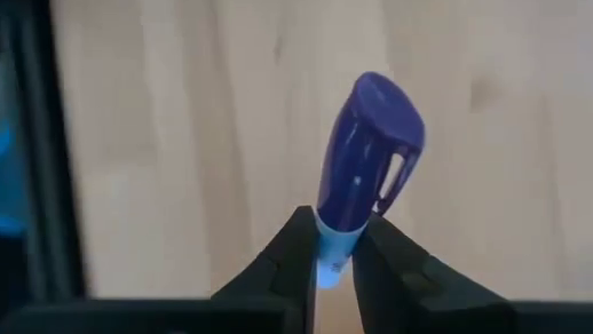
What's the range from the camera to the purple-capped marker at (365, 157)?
7.4 cm
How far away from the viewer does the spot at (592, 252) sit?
22.7 cm
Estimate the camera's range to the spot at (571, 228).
22.6 cm
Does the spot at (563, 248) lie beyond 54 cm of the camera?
No
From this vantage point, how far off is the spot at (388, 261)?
7.3 cm
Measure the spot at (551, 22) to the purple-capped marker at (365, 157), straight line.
22.6 cm
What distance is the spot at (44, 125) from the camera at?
20.9 cm
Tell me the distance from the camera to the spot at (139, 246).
21.5 cm
